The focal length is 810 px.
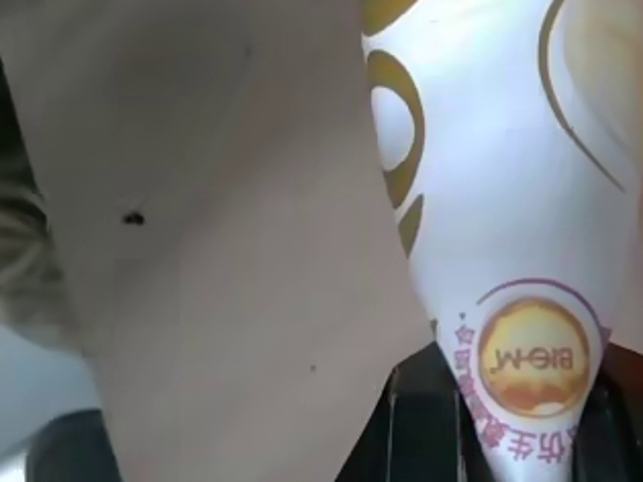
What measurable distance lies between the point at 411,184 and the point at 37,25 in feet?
0.918

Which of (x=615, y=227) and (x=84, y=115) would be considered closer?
(x=615, y=227)

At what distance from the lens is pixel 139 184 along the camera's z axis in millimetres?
263

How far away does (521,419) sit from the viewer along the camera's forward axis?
0.215ft

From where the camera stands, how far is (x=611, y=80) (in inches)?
2.75

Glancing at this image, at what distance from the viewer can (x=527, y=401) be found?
0.216 ft

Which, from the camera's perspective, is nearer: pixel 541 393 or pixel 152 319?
pixel 541 393

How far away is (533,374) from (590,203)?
16 mm

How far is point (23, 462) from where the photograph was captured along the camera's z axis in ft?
1.276

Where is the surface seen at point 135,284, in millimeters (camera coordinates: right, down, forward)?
(-54, 13, 246)

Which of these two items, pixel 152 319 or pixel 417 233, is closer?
pixel 417 233

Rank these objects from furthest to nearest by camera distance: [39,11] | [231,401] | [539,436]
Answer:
[39,11], [231,401], [539,436]

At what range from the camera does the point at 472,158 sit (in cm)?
7.1

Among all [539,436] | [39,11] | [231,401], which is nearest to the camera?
[539,436]

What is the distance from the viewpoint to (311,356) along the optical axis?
210mm

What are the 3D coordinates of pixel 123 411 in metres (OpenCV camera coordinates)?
(-0.054, 0.047, 0.227)

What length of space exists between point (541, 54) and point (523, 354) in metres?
0.026

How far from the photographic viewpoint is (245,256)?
234 millimetres

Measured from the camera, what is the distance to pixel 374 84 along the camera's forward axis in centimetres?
8.1

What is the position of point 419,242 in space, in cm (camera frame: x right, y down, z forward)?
(0.9, 0.0, 7.5)

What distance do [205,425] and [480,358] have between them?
159 mm

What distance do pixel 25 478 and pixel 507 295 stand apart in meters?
0.364
